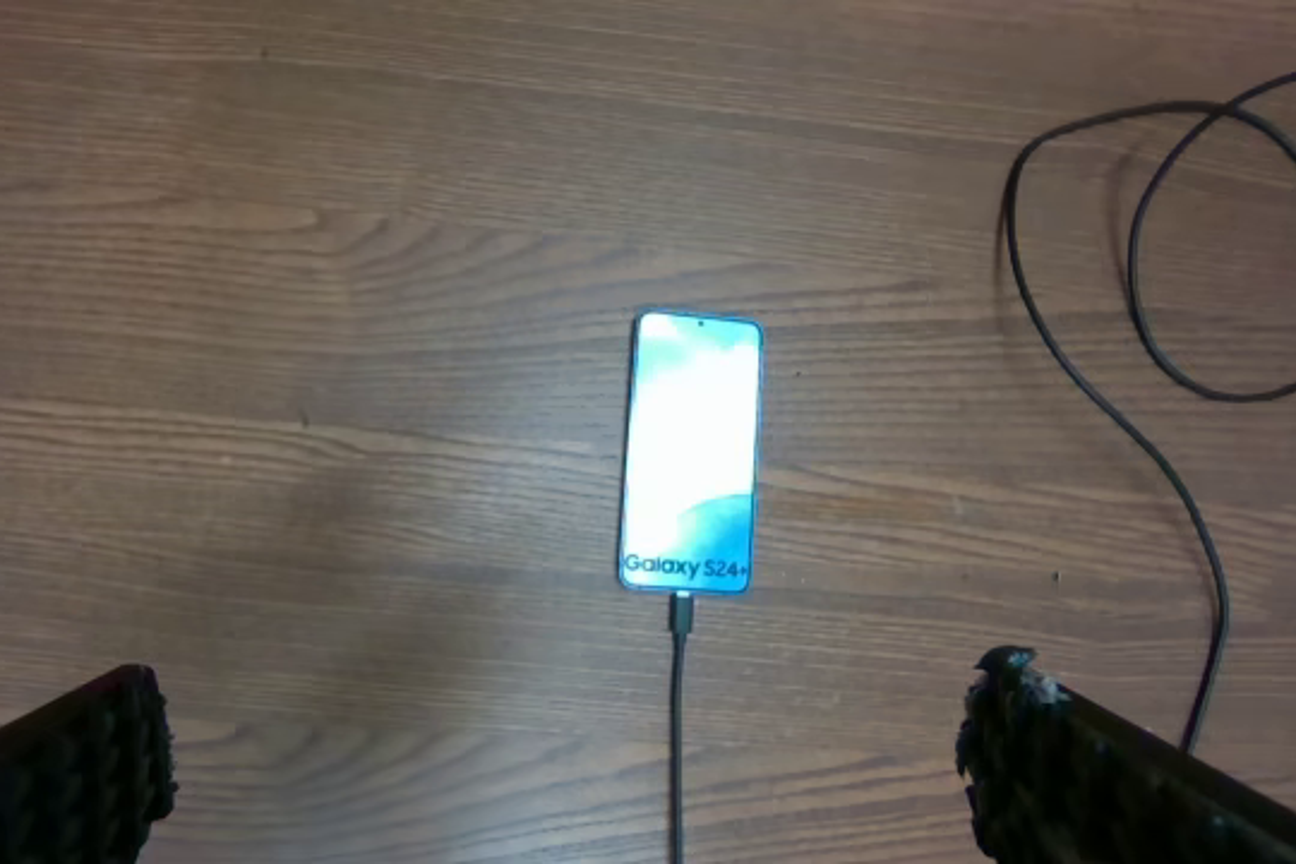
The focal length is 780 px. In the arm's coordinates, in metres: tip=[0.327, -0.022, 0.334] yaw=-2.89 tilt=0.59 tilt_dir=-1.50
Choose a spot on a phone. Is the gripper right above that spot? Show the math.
Phone: at (694, 392)
Where the gripper would land: (465, 568)
Offset right in the picture ≈ 0.128 m
Offset up in the picture ≈ 0.100 m
Picture right, in the arm's axes = (cos(yaw), sin(yaw)) = (cos(-2.89), sin(-2.89)) = (-0.969, -0.249)
Picture up, in the arm's axes = (-sin(yaw), cos(yaw)) = (0.249, -0.969)
Move = offset right * picture right + offset up * picture up = 0.128 * (-0.969, -0.249) + 0.100 * (0.249, -0.969) = (-0.099, -0.129) m
New position = tip + move = (0.327, -0.022) + (-0.099, -0.129) = (0.228, -0.151) m
Length of the move = sqrt((-0.099)^2 + (-0.129)^2) = 0.163 m
Lined up (within 0.02 m)? 0.163 >= 0.02, so no
